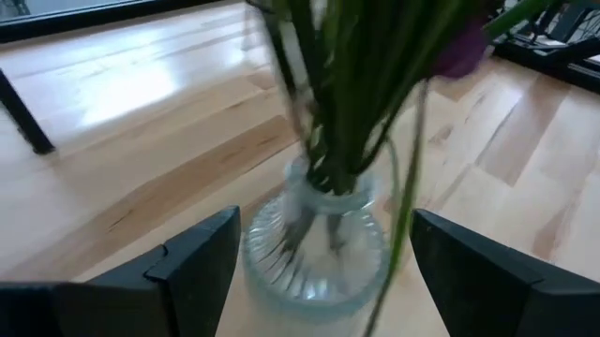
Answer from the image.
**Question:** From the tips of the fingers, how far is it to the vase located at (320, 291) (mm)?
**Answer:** 26mm.

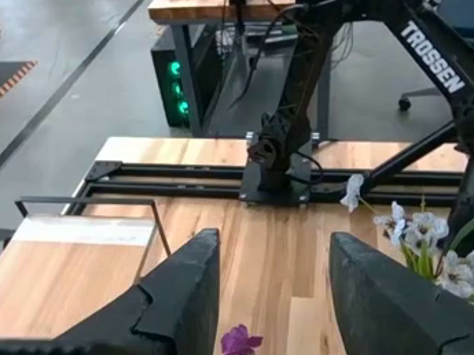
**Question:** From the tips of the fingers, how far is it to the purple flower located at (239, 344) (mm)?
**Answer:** 269mm.

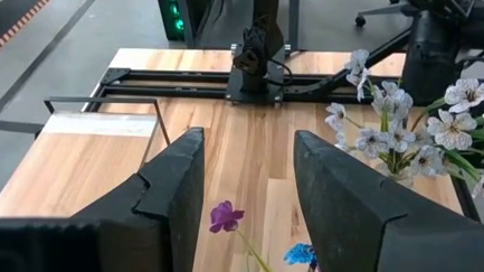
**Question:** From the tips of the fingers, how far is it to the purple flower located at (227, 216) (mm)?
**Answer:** 269mm.

